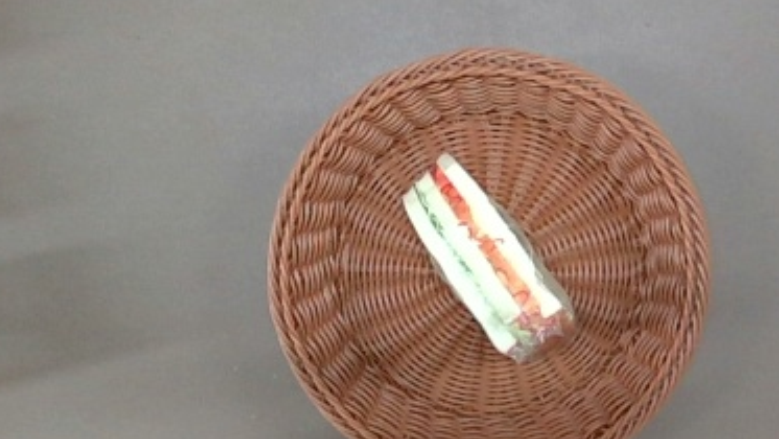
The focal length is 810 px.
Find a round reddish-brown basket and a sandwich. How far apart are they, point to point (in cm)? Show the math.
Round reddish-brown basket: at (341, 360), depth ≈ 57.4 cm
Sandwich: at (487, 262), depth ≈ 49.5 cm
Gap in the image plane ≈ 12.4 cm
Depth gap = 57.4 - 49.5 = 7.9 cm
Distance = √(gap in the image plane² + depth gap²) = √(12.4² + 7.9²) = 14.7 cm
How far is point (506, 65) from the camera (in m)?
0.513
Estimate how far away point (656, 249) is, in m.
0.565
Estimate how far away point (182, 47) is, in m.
0.561
